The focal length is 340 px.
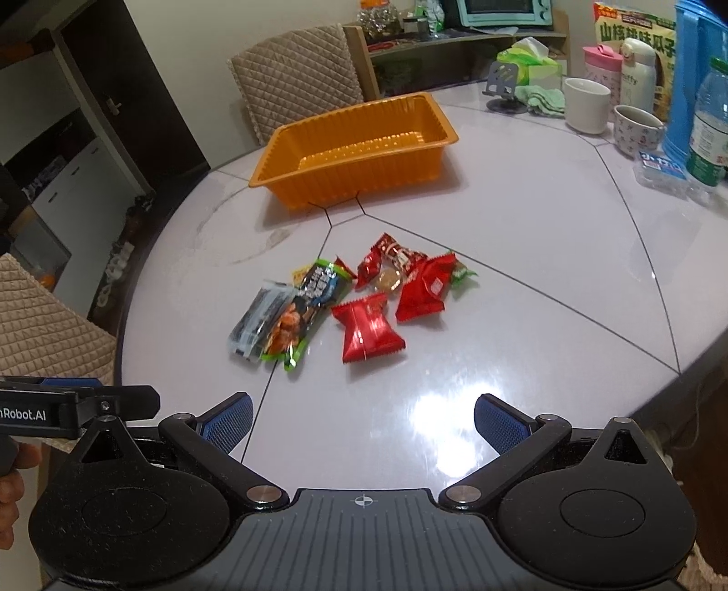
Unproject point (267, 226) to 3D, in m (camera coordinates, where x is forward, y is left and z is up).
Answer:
(0.456, 0.138, 0.124)

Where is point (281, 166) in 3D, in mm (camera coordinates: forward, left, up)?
(488, 132, 233)

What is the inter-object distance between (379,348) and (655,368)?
0.251 metres

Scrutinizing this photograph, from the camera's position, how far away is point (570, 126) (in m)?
0.454

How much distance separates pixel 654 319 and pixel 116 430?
382 millimetres

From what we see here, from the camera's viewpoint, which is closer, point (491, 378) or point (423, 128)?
point (491, 378)

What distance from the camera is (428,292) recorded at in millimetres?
284

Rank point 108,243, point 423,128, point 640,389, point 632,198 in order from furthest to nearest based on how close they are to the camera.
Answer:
point 108,243, point 423,128, point 632,198, point 640,389

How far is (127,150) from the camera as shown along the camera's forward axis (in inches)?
91.33

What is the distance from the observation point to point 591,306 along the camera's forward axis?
26.6 cm

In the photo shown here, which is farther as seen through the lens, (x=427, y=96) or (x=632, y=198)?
(x=427, y=96)

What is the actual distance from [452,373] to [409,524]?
22.8cm

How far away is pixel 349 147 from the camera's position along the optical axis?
0.541 meters

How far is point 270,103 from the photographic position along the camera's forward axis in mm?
1052

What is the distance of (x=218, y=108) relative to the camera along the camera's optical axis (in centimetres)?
118.8

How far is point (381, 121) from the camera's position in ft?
1.679

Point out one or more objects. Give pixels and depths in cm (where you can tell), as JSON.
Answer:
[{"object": "dark seaweed packet", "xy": [259, 318], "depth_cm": 32.3}, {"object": "green-edged nut packet", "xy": [305, 309], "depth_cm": 31.1}, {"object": "table", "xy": [523, 237], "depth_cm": 33.4}, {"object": "orange tray", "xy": [355, 150]}]

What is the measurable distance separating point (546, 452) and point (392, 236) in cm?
33.6
